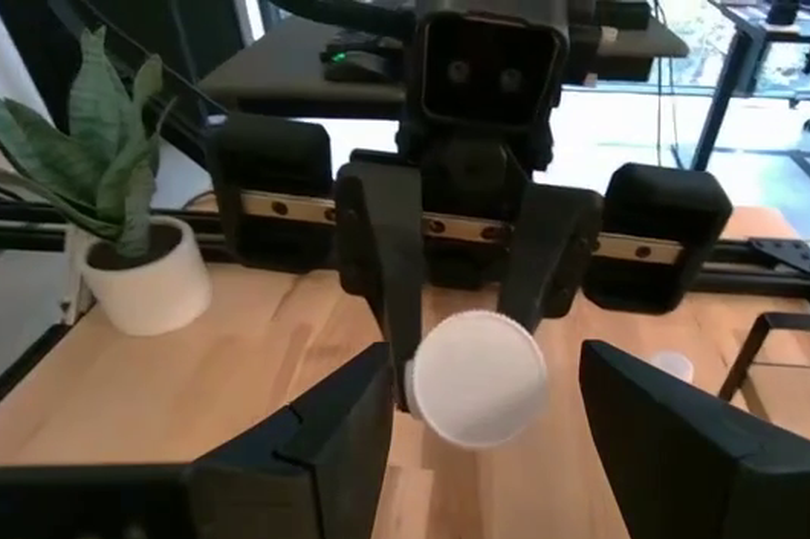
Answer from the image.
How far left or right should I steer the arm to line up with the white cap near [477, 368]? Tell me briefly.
Estimate: 0.5 centimetres left.
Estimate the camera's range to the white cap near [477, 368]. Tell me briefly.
10.2 centimetres or so.
